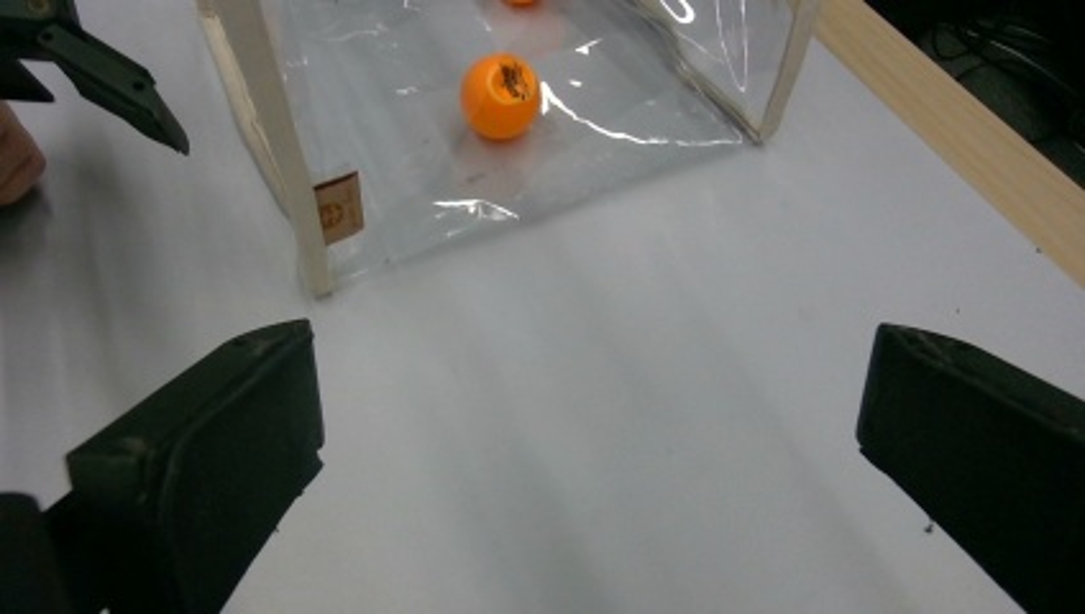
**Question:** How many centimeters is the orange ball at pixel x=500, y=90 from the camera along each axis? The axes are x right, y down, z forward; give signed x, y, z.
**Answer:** (-2.0, -10.5, 27.0)

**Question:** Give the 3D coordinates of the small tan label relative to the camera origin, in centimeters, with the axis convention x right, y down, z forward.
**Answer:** (-7.2, -4.2, 19.9)

